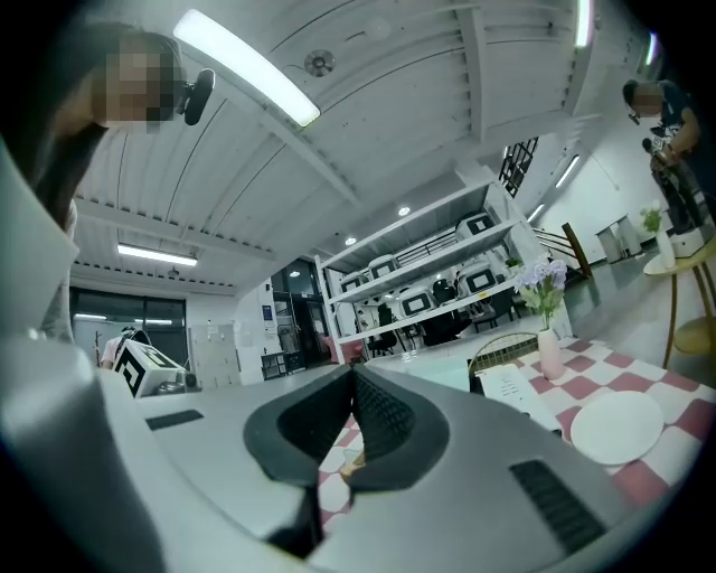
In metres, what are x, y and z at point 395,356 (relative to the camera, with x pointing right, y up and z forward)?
(0.436, -0.812, 1.774)

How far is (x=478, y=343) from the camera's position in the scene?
1220 mm

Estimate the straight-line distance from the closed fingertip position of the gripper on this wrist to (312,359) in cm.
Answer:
614.3

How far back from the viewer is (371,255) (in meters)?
1.98

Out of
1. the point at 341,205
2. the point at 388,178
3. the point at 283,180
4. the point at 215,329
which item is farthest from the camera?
the point at 215,329

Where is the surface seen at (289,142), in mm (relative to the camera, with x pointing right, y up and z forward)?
(-596, 1253, 1182)

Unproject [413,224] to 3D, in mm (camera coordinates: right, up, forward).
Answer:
(546, 569, 1523)

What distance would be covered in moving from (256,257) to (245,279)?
1344 mm

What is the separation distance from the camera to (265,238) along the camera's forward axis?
265.8 cm

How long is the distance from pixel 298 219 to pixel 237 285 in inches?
111.71

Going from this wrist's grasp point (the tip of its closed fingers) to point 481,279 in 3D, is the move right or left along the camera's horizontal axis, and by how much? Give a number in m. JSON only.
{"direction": "right", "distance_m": 1.043}

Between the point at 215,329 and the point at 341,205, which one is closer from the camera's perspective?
the point at 341,205

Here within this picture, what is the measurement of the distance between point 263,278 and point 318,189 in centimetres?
242.2

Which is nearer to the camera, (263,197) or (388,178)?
(263,197)

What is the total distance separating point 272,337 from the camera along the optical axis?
4415 millimetres

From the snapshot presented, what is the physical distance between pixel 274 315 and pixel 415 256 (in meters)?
5.22

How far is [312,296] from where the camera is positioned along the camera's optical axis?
667.9 cm

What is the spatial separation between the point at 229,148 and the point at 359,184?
163.5cm

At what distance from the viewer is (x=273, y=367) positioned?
12.936 ft

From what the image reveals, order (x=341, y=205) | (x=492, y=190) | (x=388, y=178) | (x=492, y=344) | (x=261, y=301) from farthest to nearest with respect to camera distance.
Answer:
1. (x=261, y=301)
2. (x=341, y=205)
3. (x=388, y=178)
4. (x=492, y=190)
5. (x=492, y=344)

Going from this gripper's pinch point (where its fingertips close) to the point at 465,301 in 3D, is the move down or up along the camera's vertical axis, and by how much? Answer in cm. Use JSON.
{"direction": "down", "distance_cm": 8.0}

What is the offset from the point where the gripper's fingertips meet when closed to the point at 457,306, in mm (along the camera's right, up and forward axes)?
(764, -115, 1050)

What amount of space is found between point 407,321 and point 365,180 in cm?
193.8

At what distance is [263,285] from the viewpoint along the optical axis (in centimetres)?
494.8

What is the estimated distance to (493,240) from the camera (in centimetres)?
123.8

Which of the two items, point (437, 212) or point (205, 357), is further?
point (205, 357)

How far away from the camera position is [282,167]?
1.58m
